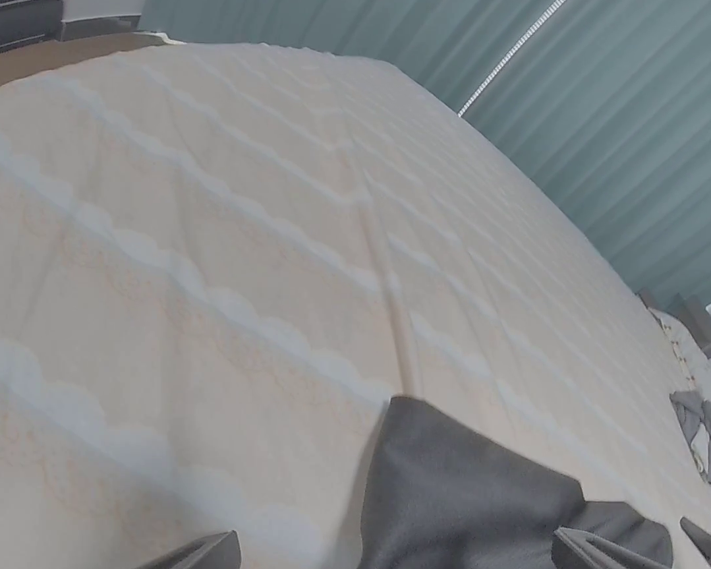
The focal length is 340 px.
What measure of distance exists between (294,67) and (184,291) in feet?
1.521

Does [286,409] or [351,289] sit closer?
[286,409]

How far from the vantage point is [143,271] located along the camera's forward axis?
0.141 metres

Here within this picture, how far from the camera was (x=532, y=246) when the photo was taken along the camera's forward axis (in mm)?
519

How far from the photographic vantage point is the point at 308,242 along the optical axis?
0.212 meters

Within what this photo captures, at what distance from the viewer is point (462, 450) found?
14.0cm

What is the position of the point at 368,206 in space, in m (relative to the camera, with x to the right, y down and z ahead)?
(0.010, -0.063, 0.281)

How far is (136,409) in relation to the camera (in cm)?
10.2

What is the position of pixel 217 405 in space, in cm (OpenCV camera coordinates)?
(-5.2, 4.3, 11.8)

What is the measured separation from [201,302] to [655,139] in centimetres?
178.7

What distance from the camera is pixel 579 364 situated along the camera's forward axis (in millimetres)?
336

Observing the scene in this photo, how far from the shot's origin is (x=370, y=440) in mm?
141

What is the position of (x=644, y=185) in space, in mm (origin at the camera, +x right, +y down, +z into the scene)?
(1266, -528, 1250)

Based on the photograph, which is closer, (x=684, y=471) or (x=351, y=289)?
(x=351, y=289)

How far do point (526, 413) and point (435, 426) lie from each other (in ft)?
0.389

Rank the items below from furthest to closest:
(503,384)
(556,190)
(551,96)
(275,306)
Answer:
(556,190) > (551,96) > (503,384) > (275,306)

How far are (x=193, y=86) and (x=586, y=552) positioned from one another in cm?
39.2

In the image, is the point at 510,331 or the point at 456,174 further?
the point at 456,174

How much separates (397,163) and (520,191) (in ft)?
1.899

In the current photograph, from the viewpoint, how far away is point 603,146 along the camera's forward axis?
1.243 m

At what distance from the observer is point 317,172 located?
0.280 metres

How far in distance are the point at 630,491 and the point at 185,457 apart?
0.389 m

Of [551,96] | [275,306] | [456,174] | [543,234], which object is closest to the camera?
[275,306]
